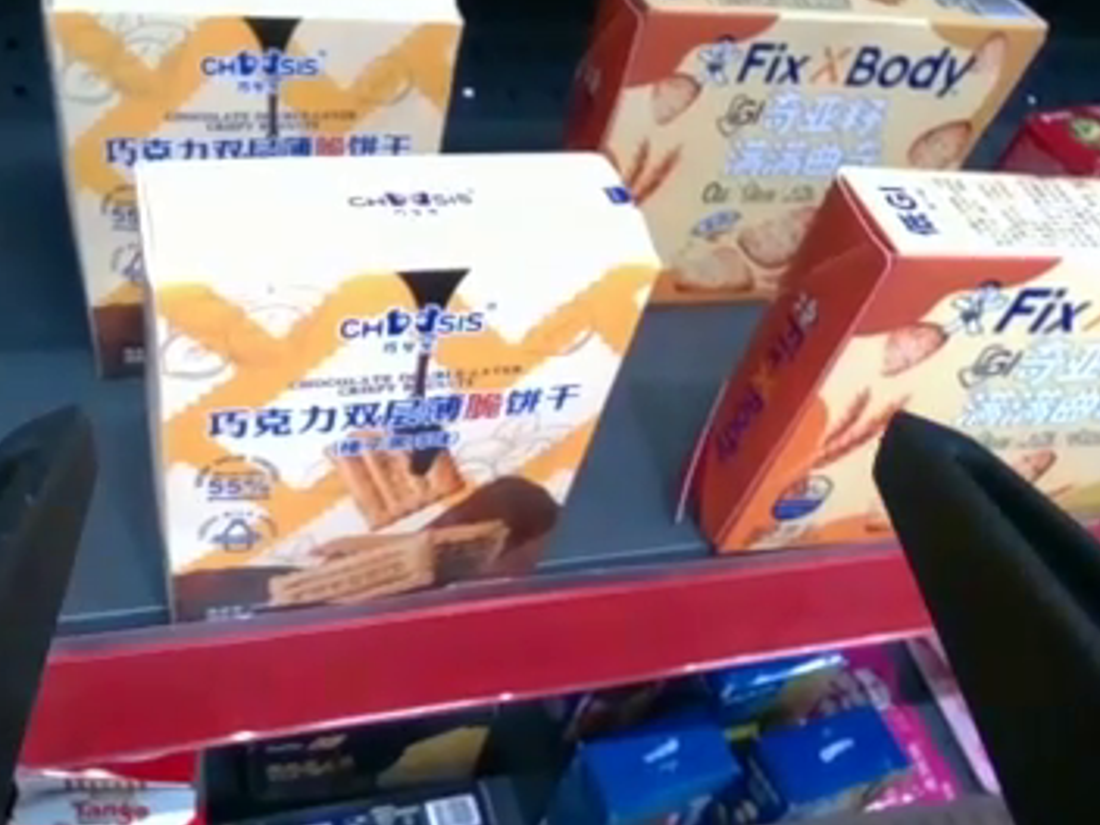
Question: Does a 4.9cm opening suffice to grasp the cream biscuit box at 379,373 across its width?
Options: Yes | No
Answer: No

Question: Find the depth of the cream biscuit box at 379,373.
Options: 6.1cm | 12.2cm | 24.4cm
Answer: 24.4cm

